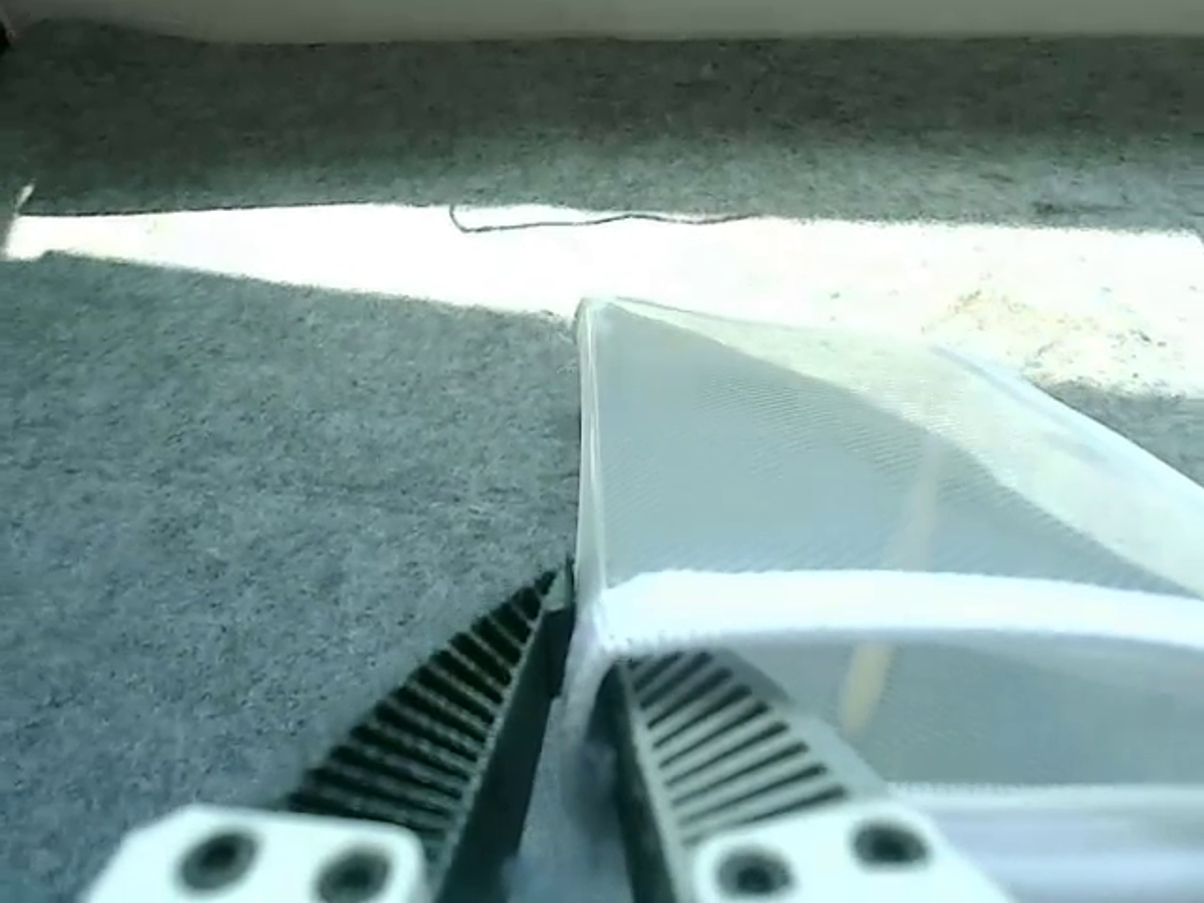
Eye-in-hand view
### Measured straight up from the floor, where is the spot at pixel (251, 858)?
16.0 cm

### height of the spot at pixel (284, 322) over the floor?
0.0 cm

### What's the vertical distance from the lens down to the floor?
23.6 cm

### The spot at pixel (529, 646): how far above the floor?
13.3 cm

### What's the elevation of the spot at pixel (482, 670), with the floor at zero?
13.6 cm

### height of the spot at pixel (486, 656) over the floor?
13.5 cm

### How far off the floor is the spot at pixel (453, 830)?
15.3 cm

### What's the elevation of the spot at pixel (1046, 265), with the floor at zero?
0.0 cm

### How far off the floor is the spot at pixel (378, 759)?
14.8 cm

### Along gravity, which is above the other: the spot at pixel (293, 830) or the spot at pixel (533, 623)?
The spot at pixel (293, 830)

